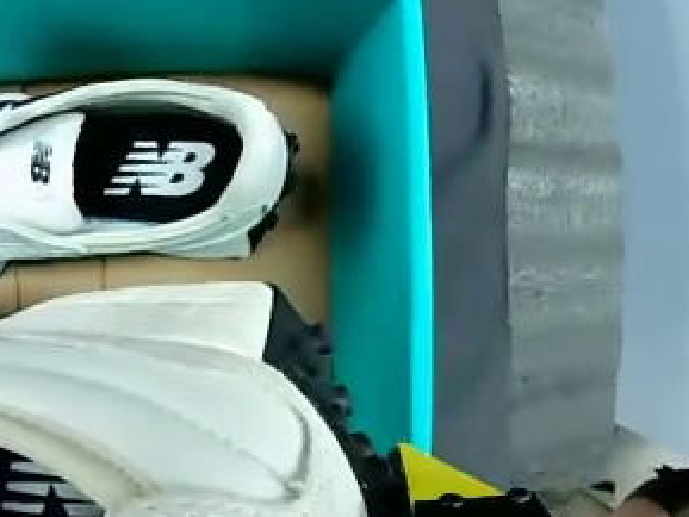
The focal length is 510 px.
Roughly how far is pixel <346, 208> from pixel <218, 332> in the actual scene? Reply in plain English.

The distance from pixel <346, 208> to pixel <218, 332> is 7.2 in.

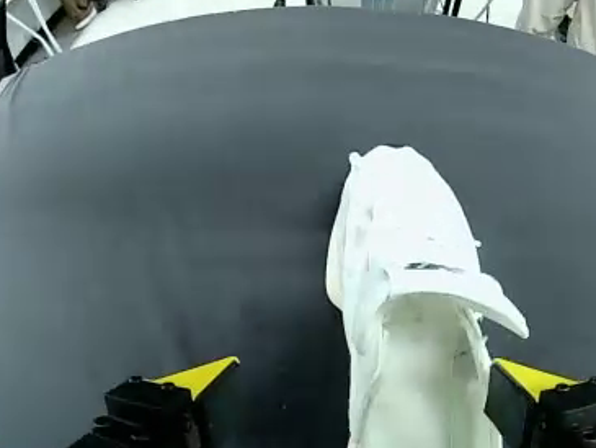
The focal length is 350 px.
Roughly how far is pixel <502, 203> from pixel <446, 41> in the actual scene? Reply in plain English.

The distance from pixel <502, 203> to pixel <446, 41> is 9.6 in.

